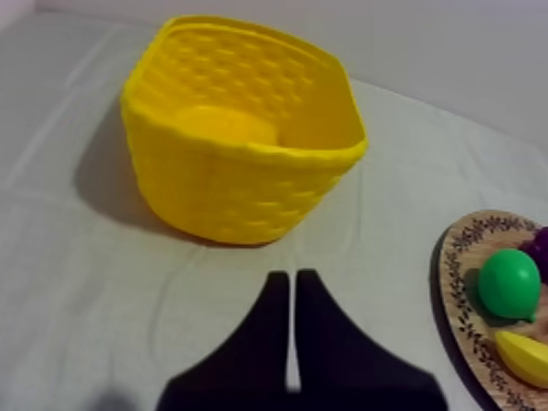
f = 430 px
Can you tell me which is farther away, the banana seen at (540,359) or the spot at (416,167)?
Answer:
the spot at (416,167)
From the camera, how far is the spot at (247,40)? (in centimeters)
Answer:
43.6 centimeters
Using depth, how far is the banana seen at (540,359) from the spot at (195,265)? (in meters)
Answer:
0.322 meters
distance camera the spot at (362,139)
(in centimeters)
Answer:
32.4 centimeters
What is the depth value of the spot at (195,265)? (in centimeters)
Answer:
34.8 centimeters
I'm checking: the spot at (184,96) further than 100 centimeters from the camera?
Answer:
no
